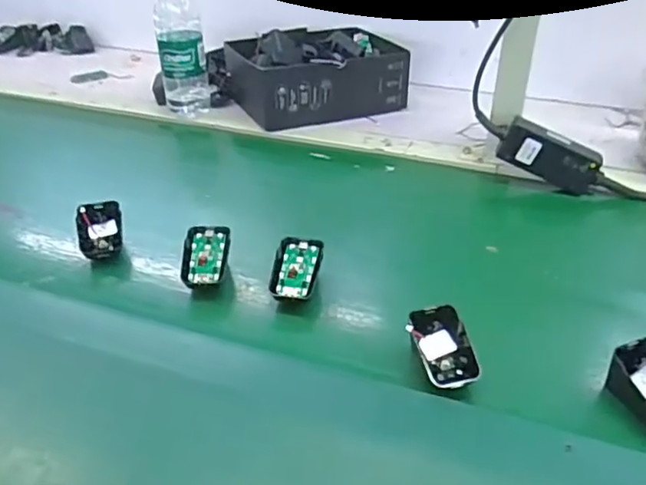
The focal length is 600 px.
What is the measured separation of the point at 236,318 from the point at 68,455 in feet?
0.622

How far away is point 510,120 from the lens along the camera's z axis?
73.8 cm

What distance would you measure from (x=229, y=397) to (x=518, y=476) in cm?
21.8

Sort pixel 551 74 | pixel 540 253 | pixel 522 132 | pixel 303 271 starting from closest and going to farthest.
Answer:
pixel 303 271 → pixel 522 132 → pixel 540 253 → pixel 551 74

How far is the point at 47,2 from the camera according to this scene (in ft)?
4.069

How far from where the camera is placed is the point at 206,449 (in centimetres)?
43.5

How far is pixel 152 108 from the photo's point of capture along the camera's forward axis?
0.975m

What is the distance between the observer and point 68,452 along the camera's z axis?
17.02 inches

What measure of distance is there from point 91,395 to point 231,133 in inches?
22.45

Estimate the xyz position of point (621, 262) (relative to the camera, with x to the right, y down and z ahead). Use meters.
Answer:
(0.415, 0.028, 0.839)

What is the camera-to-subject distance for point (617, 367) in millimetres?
463

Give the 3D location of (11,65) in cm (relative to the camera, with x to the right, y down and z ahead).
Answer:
(-59.4, -33.7, 115.1)

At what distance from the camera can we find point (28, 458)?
16.87 inches

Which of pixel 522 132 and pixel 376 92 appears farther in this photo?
pixel 376 92

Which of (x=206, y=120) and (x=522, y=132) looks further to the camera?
(x=206, y=120)

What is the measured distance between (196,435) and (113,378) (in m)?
0.089

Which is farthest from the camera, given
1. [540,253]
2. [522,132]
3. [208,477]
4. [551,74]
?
[551,74]

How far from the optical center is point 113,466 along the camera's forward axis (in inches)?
16.66

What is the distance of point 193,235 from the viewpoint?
1.995 feet

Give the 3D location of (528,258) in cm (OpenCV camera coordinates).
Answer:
(29.4, 2.2, 86.3)

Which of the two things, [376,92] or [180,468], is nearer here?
[180,468]

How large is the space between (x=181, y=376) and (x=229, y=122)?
53.5 cm

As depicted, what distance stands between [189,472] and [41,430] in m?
0.120
